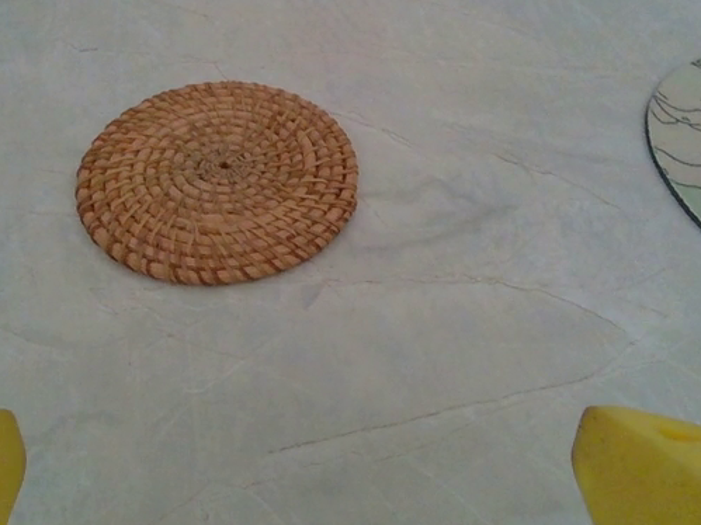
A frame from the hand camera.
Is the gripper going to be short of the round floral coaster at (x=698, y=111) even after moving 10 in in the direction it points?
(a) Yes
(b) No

(b)

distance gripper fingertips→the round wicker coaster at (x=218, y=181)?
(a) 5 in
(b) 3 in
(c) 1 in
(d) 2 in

(a)

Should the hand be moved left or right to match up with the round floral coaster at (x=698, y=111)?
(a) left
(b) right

(b)

